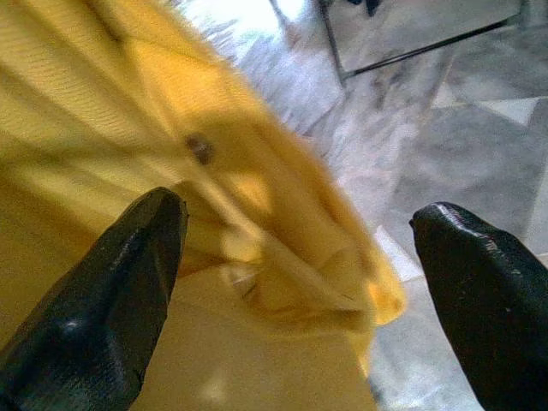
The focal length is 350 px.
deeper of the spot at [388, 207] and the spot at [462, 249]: spot at [388, 207]
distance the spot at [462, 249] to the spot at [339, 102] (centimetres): 114.7
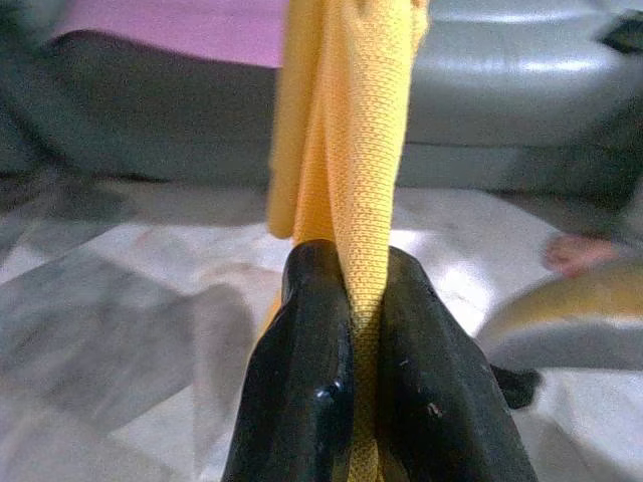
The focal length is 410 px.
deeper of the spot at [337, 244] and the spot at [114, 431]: spot at [114, 431]
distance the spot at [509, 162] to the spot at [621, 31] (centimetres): 33.2
